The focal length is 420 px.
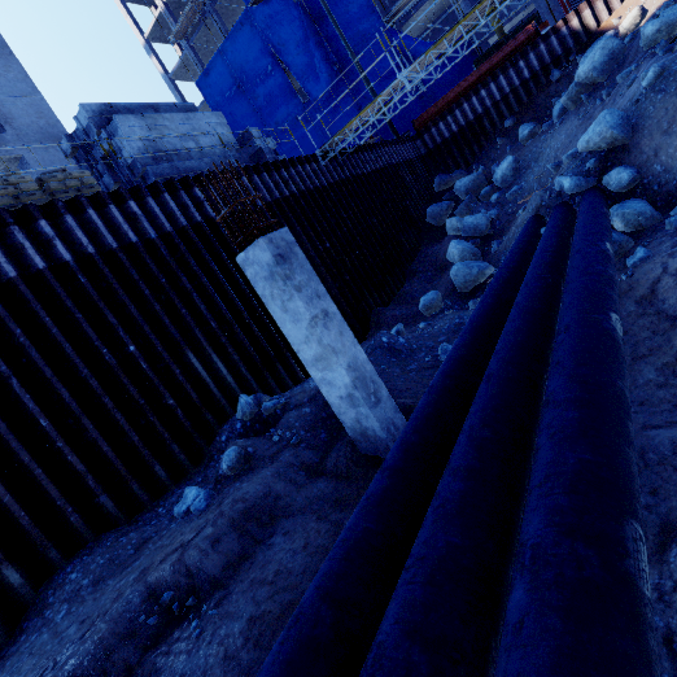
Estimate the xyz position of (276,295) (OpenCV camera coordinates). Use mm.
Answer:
(-858, -591, 5740)

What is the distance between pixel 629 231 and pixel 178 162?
470 inches

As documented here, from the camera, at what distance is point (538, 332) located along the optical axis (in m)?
5.52

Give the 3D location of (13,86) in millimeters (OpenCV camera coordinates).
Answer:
(-25818, -19960, 32850)

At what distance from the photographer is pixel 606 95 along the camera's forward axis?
14.8 m

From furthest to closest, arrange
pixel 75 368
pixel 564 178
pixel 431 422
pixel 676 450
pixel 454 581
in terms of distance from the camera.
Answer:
1. pixel 564 178
2. pixel 75 368
3. pixel 676 450
4. pixel 431 422
5. pixel 454 581

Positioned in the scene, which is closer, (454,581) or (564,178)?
(454,581)

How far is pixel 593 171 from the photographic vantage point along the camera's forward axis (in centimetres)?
1273

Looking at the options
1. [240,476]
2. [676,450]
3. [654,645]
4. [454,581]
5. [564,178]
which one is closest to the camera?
[654,645]

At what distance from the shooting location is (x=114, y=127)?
35.9 ft

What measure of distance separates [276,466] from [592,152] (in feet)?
46.2

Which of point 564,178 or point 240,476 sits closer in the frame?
point 240,476

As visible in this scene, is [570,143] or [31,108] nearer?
[570,143]

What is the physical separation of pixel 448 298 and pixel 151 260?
9.18 metres

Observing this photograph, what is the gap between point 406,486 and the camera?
388 centimetres

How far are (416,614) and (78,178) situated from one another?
1137 centimetres

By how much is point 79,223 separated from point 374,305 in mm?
9506

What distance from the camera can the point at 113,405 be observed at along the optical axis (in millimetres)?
7594

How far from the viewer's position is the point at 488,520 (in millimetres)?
2993

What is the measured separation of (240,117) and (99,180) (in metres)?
28.1

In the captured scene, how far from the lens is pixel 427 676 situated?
2.15 m

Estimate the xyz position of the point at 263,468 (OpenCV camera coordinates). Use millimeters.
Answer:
(-1193, 2086, 6542)

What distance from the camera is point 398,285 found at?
673 inches
